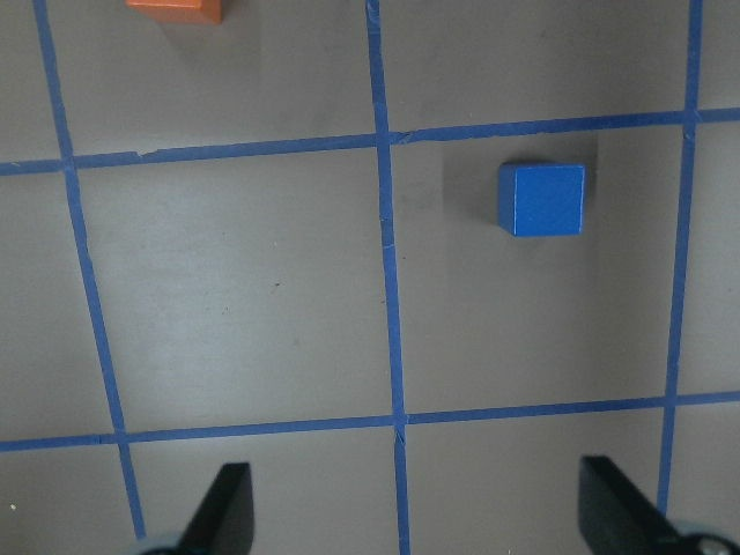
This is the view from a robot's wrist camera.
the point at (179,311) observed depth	44.7 centimetres
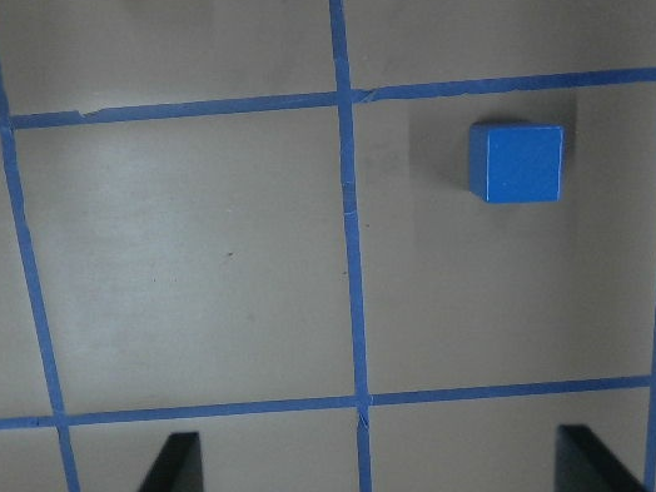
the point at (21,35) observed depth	40.3 centimetres
